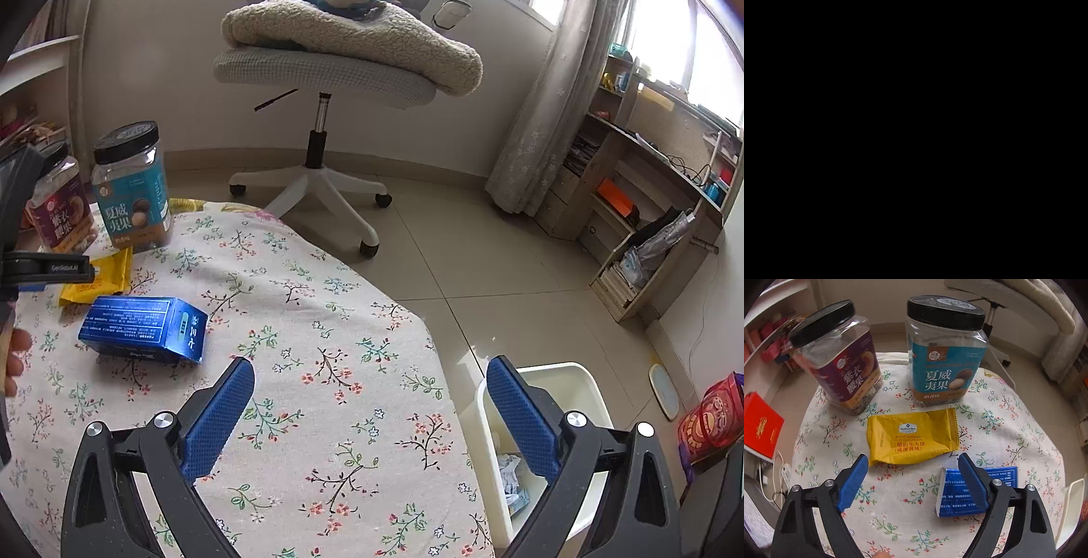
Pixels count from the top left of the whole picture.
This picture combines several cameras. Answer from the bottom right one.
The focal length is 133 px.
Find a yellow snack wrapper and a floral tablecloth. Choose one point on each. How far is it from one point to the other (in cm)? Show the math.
Yellow snack wrapper: at (912, 437), depth ≈ 17.5 cm
Floral tablecloth: at (894, 504), depth ≈ 14.8 cm
Gap across the image ≈ 9.2 cm
Depth gap = 17.5 - 14.8 = 2.7 cm
Distance = √(gap across the image² + depth gap²) = √(9.2² + 2.7²) = 9.6 cm
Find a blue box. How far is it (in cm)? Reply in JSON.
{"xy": [959, 491], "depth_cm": 12.3}
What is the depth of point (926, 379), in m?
0.159
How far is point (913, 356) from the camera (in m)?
0.139
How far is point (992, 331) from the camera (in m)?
0.754
